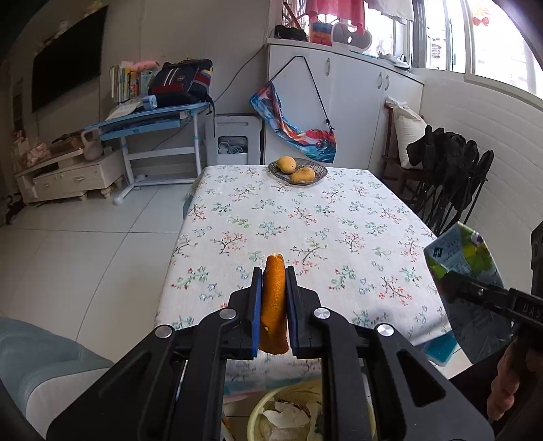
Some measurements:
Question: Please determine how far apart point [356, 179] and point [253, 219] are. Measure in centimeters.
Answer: 33.6

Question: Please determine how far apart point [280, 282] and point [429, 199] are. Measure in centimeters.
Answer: 147.5

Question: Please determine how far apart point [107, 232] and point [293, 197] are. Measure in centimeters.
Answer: 109.0

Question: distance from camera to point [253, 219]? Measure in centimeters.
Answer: 36.2

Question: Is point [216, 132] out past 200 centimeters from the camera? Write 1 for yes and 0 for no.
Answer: 0

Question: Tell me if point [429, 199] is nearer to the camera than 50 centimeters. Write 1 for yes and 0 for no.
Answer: 0

